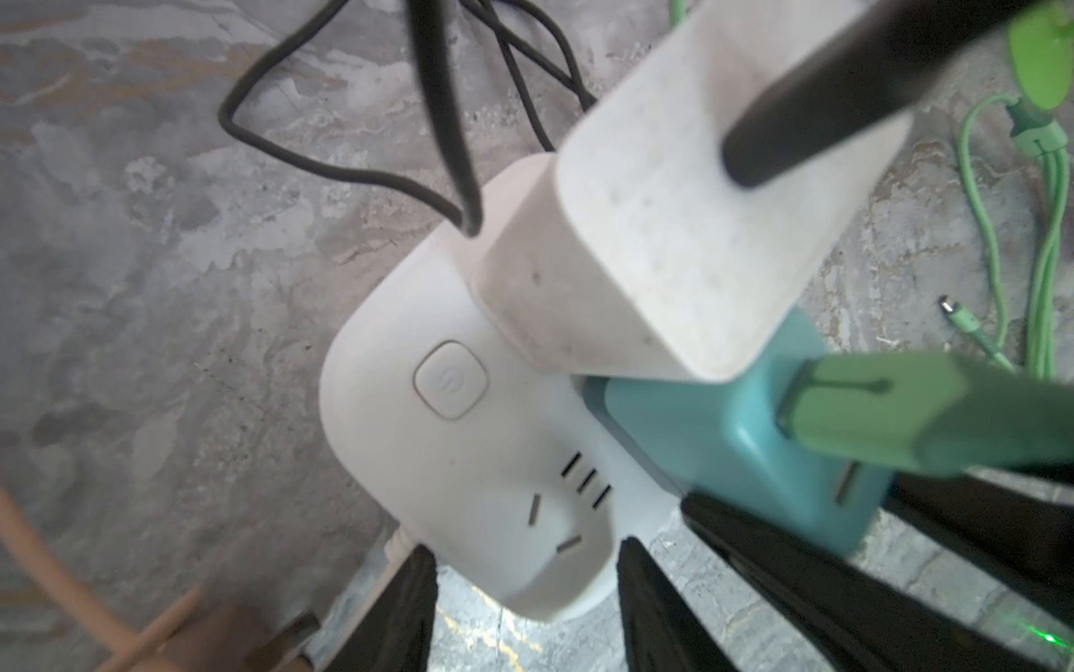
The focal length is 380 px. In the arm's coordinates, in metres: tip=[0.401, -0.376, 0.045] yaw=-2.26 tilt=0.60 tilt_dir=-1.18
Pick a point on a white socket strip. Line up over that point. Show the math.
White socket strip: pixel (465, 466)
Spot straight below the gripper: (523, 558)
Gap right in the picture ≈ -0.015 m
Gap up in the picture ≈ 0.023 m
Picture right, in the arm's axes = (cos(yaw), sin(yaw)) = (cos(-2.26), sin(-2.26)) = (-0.636, -0.772)
Picture up, in the arm's axes = (-sin(yaw), cos(yaw)) = (0.772, -0.636)
Move = gap right · picture right + gap up · picture up = -0.015 · (-0.636, -0.772) + 0.023 · (0.772, -0.636) = (0.027, -0.003) m
Target = tip + move = (0.401, -0.376) + (0.027, -0.003) = (0.428, -0.379) m
Length of the move = √(0.027² + (-0.003)²) = 0.027 m
Lined up already (within 0.02 m)? 0.027 ≥ 0.02, so no
